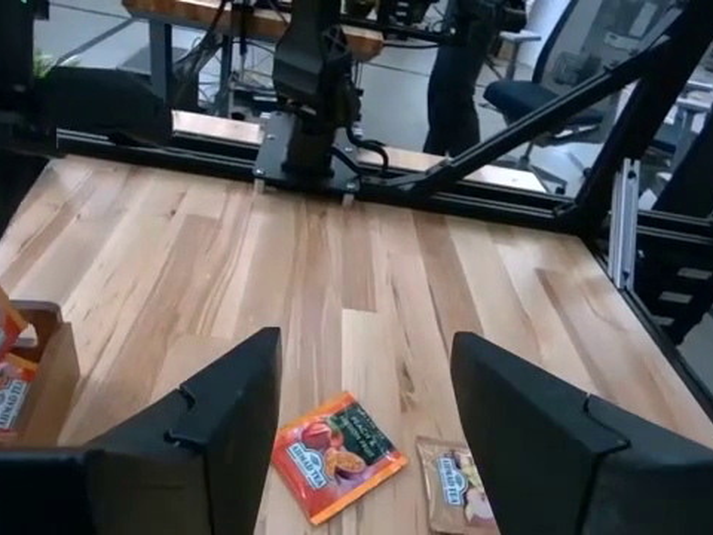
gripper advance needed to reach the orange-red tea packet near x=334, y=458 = 15 cm.
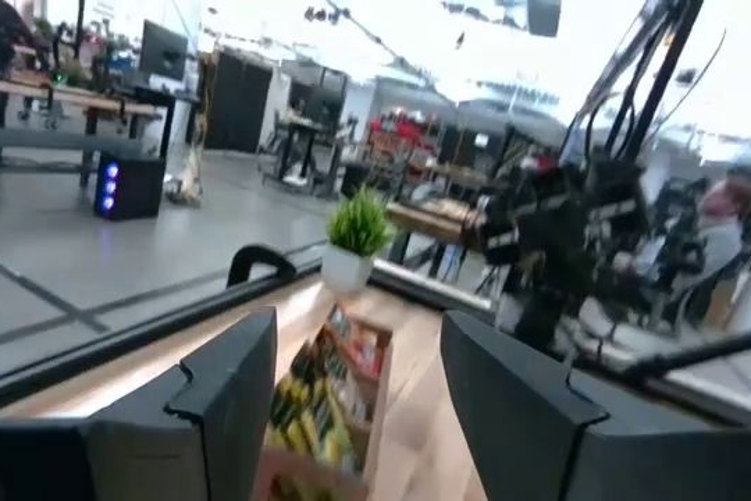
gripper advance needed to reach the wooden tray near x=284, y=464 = 11 cm.
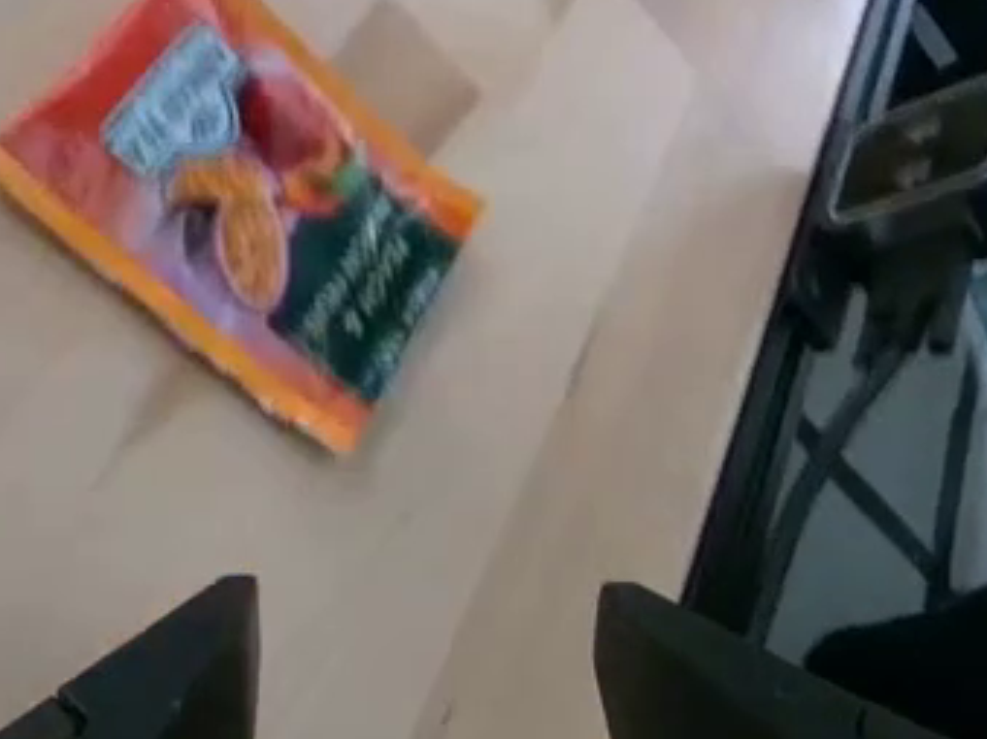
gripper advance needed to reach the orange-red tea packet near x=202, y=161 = 7 cm.
